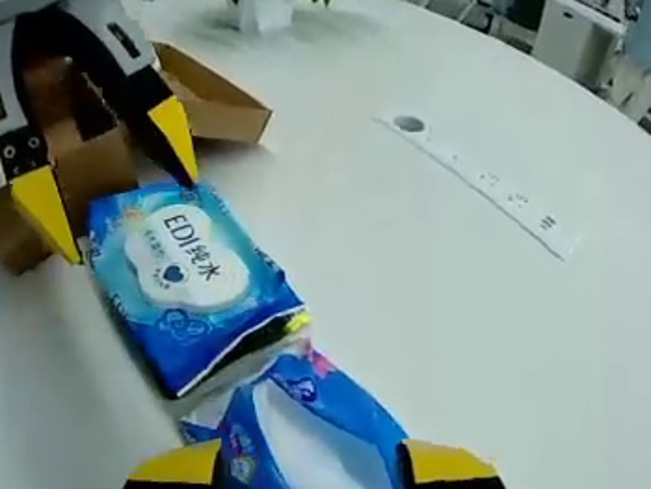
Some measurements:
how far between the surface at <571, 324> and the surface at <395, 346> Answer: ~17 cm
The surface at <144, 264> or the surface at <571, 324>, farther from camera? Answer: The farther one is the surface at <571, 324>.
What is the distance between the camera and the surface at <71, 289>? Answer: Looks like 28 cm.
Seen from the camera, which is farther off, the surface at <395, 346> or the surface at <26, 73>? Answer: The surface at <395, 346> is the farther one.
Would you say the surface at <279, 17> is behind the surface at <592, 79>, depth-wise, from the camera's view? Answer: nope
